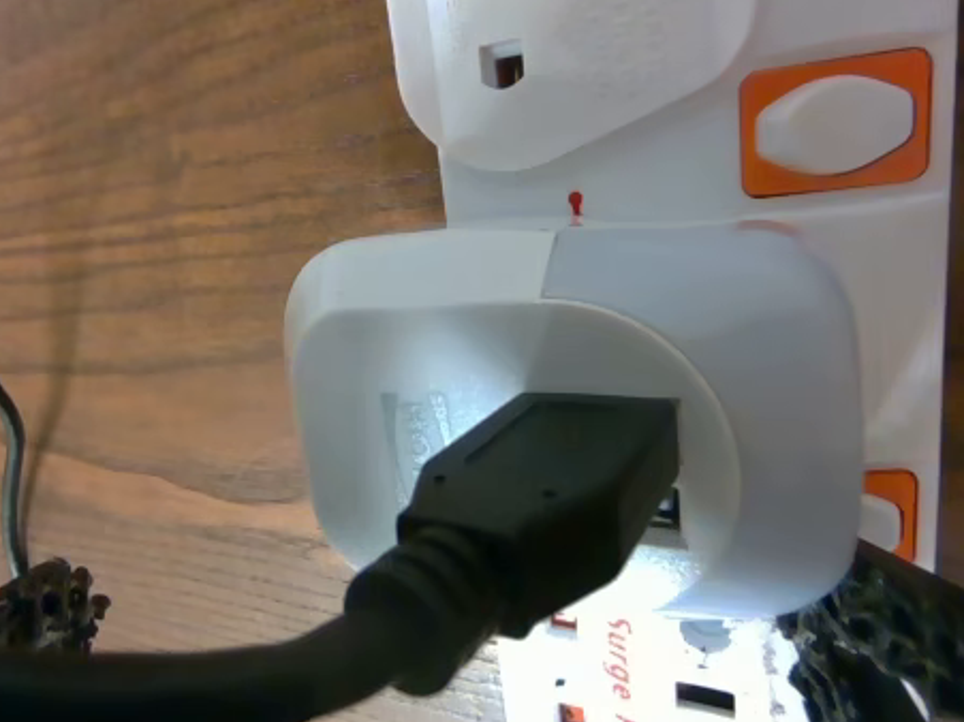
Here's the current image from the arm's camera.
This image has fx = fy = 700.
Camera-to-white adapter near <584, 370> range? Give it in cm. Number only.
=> 6.9
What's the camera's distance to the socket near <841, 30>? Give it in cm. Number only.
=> 8.1
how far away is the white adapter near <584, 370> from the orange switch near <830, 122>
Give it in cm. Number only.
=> 4.7
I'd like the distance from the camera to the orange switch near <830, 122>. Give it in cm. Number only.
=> 8.3
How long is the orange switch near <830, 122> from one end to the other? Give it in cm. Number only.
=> 2.1
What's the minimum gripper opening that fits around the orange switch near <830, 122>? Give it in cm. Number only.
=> 1.5
